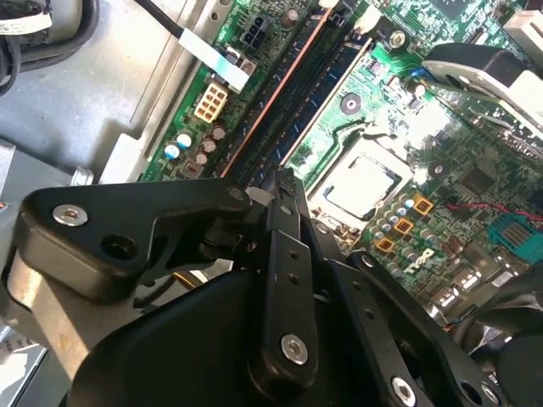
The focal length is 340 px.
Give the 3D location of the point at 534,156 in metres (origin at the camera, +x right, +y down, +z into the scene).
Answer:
(0.131, -0.023, 0.165)

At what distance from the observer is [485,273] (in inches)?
9.60

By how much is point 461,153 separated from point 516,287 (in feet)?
0.284

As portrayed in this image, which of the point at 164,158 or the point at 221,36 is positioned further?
the point at 164,158

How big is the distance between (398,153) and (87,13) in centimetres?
18.7

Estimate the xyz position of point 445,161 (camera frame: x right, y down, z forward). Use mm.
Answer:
(111, -26, 213)

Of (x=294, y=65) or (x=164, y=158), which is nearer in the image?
(x=294, y=65)

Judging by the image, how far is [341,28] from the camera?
165 millimetres

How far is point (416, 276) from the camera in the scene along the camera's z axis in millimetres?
261

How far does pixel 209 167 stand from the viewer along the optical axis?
0.195 m

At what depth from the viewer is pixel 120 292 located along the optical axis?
67 millimetres

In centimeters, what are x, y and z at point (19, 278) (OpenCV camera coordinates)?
(-5.1, 1.5, 6.8)

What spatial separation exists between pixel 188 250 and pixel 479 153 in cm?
19.7

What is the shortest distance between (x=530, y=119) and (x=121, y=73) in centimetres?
19.8

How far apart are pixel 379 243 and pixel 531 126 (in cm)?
12.4

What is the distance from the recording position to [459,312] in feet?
0.809

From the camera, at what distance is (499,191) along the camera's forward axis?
0.227m

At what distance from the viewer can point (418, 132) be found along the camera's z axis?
20.1 cm

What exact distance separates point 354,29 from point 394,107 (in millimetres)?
54

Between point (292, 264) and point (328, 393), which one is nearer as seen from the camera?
point (328, 393)

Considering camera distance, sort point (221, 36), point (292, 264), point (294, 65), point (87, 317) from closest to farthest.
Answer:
point (87, 317)
point (292, 264)
point (294, 65)
point (221, 36)

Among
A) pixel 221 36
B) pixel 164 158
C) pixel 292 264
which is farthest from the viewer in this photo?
pixel 164 158

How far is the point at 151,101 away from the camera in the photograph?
19.6cm
